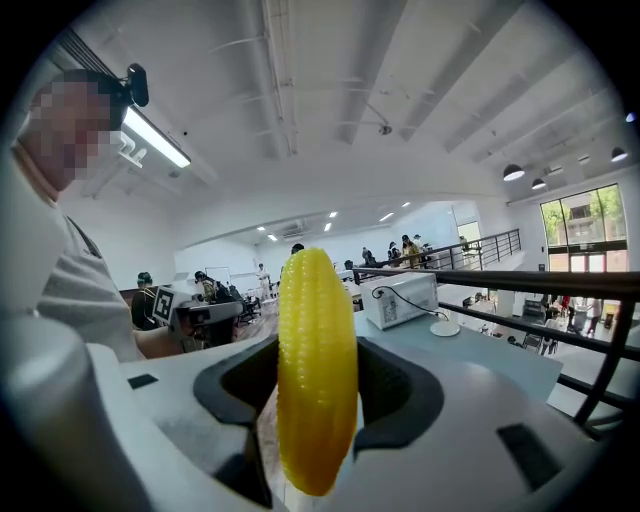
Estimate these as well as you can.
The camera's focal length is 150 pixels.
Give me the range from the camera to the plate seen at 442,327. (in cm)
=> 61.1 cm
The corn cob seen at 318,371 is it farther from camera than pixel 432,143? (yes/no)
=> no
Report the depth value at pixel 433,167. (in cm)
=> 293.7 cm
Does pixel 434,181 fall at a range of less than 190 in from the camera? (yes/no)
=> yes
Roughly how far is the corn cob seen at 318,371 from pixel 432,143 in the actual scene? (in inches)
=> 196.0 in
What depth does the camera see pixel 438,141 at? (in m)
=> 2.687 m
